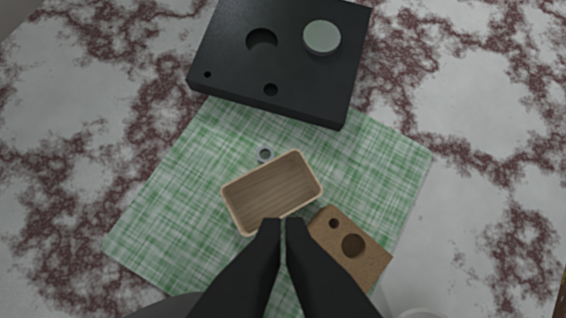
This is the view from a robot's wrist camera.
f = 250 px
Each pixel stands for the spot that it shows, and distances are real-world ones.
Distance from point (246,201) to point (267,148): 63 mm
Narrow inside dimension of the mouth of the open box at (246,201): 50 mm
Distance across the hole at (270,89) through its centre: 17 mm
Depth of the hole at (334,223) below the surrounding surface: 12 mm
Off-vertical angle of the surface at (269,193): 90 deg
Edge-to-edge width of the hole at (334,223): 9 mm
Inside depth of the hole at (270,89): 10 mm
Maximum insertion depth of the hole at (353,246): 15 mm
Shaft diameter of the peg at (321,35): 44 mm
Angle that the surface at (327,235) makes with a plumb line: 90 deg
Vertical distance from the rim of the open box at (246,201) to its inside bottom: 36 mm
